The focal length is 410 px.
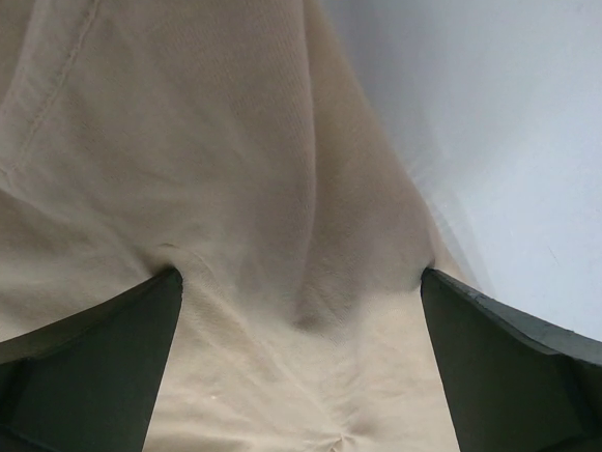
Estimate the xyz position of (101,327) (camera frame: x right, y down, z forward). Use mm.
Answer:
(-46, 23, 91)

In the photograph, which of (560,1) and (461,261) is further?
(461,261)

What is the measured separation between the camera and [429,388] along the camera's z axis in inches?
8.04

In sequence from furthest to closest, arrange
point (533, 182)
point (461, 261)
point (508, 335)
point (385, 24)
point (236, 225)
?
point (461, 261), point (533, 182), point (236, 225), point (385, 24), point (508, 335)

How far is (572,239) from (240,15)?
0.578 ft

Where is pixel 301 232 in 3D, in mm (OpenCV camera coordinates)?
(-1, 3, 140)

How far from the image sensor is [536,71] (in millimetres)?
128

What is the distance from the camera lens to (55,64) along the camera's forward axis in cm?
10.8

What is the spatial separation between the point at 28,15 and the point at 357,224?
0.112 metres

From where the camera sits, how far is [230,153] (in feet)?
0.413

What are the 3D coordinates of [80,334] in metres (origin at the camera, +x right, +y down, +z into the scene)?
(-0.048, 0.023, 0.086)

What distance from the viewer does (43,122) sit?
0.114 meters

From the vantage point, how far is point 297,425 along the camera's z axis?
0.699ft

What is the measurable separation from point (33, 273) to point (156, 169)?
0.188 ft

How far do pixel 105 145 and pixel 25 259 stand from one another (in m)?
0.049

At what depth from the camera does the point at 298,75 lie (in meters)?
0.115

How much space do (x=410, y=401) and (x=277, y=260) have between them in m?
0.124

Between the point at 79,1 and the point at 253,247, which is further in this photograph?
the point at 253,247

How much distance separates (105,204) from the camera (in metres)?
0.128

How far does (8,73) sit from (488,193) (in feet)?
0.529

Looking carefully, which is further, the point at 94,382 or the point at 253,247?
the point at 253,247

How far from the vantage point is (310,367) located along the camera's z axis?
7.03 inches

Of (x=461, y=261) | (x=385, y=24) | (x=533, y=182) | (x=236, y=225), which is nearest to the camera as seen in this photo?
(x=385, y=24)
